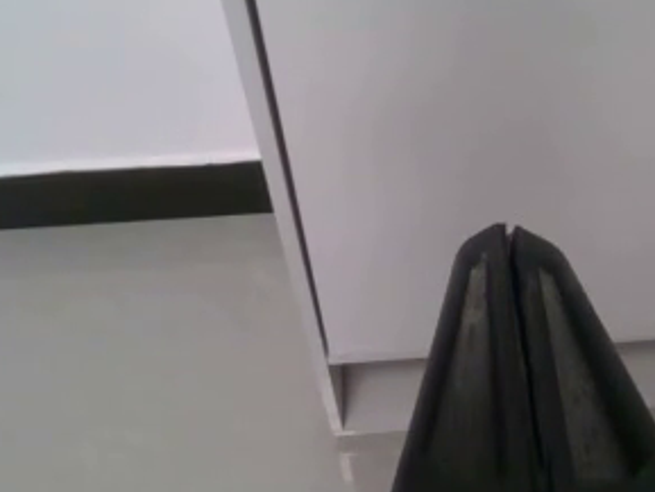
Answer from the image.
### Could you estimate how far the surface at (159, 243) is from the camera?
68.6 cm

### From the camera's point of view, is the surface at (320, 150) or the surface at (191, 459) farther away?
The surface at (191, 459)

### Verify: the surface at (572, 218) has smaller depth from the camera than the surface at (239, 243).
Yes

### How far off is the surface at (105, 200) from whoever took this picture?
68.3 cm

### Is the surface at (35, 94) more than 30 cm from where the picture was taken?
Yes

